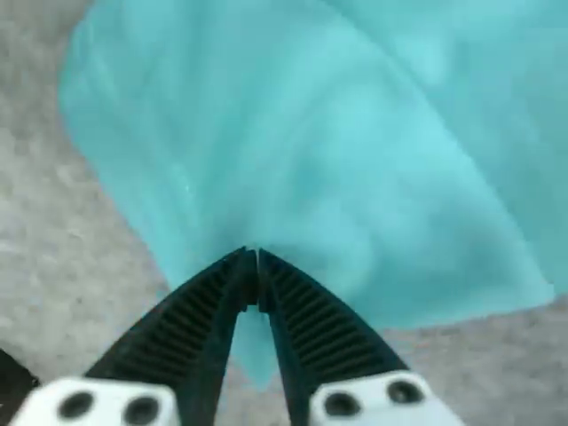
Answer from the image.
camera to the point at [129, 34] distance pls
4.0 inches
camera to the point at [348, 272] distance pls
5.1 inches
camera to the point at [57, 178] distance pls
4.9 inches
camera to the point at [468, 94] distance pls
4.1 inches
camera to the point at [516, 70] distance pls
4.0 inches
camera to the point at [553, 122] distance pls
4.2 inches
